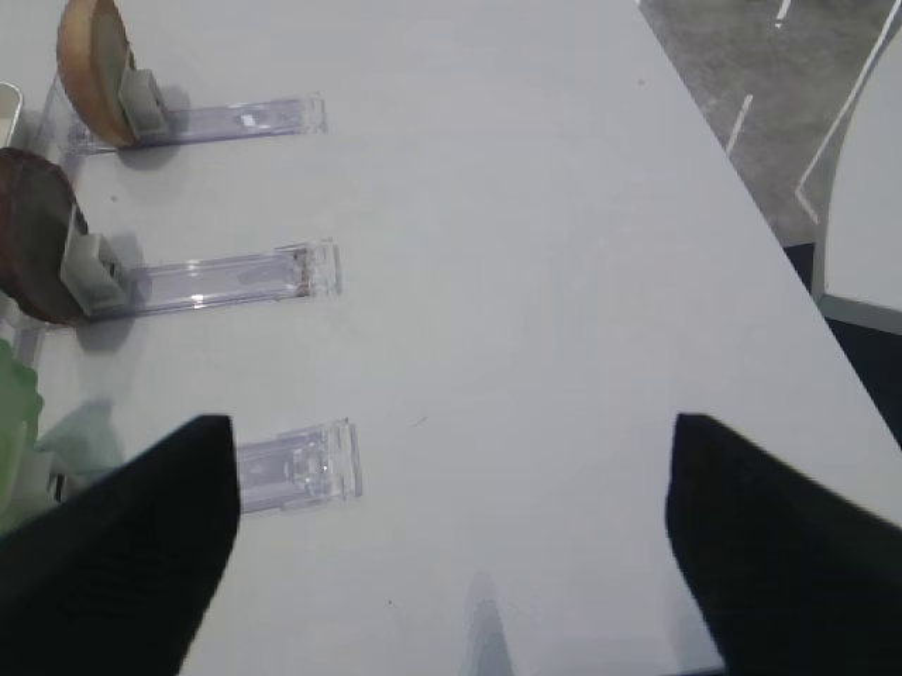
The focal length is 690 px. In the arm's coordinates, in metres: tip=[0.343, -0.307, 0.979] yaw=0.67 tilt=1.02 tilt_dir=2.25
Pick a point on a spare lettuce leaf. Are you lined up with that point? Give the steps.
Spare lettuce leaf: pixel (13, 403)
Where the gripper would land, going straight down: (457, 673)
Error right in the picture ≈ -0.191 m
Error up in the picture ≈ 0.097 m
Picture right, in the arm's axes = (cos(yaw), sin(yaw)) = (cos(0.67), sin(0.67)) = (0.784, 0.621)
Picture up, in the arm's axes = (-sin(yaw), cos(yaw)) = (-0.621, 0.784)
Move = error right × picture right + error up × picture up = -0.191 × (0.784, 0.621) + 0.097 × (-0.621, 0.784) = (-0.210, -0.043) m
New position = tip + move = (0.343, -0.307) + (-0.210, -0.043) = (0.133, -0.350) m
Distance to move = √((-0.210)² + (-0.043)²) = 0.214 m
Lined up (within 0.02 m)? 0.214 ≥ 0.02, so no
